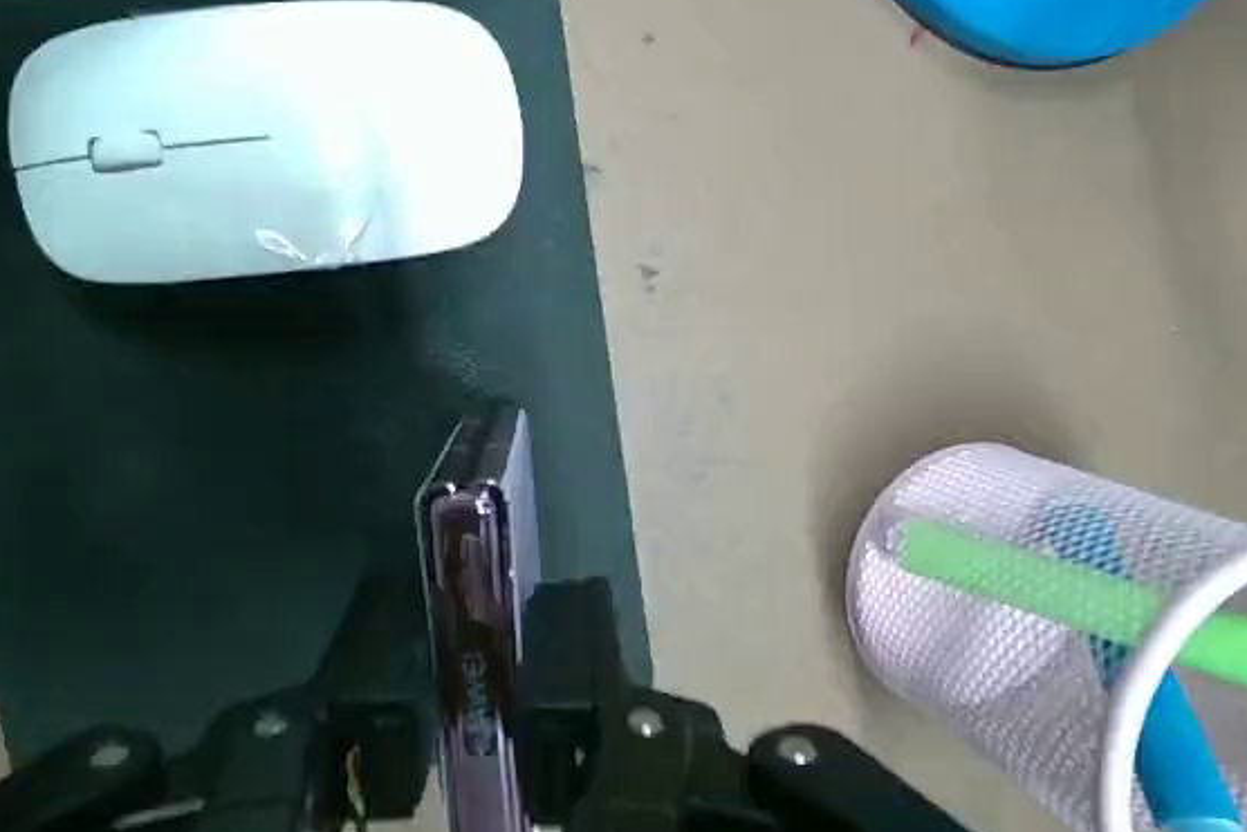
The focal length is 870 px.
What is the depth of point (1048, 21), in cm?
23.7
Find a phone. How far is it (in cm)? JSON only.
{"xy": [478, 523], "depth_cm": 12.4}
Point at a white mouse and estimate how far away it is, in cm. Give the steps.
Pixel: (268, 142)
Edges: (9, 161), (520, 115)
Size in pixels = sqrt((520 - 9)^2 + (161 - 115)^2) = 513 px
Physical size ≈ 11.2 cm
Distance = focal length * physical size / size in pixels = 870 * 11.2 / 513 = 19.0 cm
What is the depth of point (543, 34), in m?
0.219
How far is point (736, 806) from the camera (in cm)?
9.4
